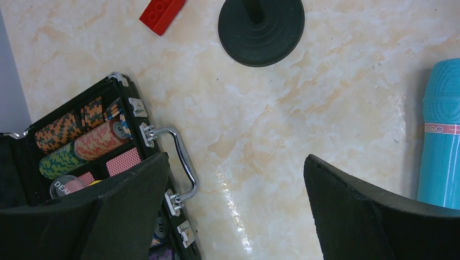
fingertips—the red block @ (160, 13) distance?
Distance is 10.6 inches.

